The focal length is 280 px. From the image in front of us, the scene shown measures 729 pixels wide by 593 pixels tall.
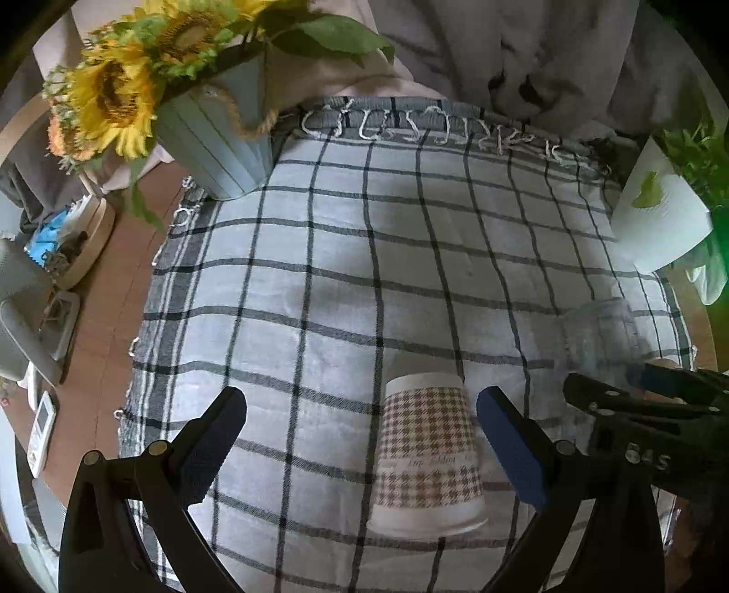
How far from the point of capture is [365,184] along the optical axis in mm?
289

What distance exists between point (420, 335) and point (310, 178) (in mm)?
219

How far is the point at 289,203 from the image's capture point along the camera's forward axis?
0.28 m

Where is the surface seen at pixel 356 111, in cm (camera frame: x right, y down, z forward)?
(-0.6, -26.7, 30.8)

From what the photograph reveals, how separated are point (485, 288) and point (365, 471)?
181 mm

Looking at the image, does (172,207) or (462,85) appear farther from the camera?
(172,207)

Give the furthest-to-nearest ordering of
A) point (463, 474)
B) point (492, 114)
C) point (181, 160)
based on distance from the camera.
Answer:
1. point (492, 114)
2. point (181, 160)
3. point (463, 474)

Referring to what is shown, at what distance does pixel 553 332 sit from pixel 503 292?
0.203 feet

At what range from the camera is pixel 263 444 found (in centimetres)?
18.6

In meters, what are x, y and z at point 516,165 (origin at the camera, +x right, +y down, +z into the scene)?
(0.211, -0.196, 0.300)

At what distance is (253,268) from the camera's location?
250 mm

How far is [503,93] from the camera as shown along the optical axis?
25.3 cm

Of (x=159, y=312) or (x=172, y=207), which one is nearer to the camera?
(x=159, y=312)

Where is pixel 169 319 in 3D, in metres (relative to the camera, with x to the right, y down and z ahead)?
(-0.190, 0.010, 0.231)

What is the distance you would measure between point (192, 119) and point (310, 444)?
0.945ft

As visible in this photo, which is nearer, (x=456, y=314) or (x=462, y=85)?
(x=456, y=314)

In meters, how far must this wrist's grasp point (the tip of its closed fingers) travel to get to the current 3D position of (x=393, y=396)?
0.04

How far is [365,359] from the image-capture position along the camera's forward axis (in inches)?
8.29

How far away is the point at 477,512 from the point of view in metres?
0.11

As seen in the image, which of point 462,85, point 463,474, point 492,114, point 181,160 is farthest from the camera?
point 492,114

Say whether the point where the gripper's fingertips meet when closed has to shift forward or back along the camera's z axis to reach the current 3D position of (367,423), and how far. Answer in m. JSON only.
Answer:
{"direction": "forward", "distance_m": 0.061}

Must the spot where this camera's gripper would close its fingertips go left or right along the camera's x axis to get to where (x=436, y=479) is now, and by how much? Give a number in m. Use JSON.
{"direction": "right", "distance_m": 0.039}

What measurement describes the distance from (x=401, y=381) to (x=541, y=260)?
0.20 meters

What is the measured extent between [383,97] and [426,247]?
0.23m

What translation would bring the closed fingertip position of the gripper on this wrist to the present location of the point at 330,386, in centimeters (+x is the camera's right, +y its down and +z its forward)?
(-2.3, 2.2, 7.2)

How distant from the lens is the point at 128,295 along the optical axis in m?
0.26

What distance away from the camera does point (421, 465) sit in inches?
5.02
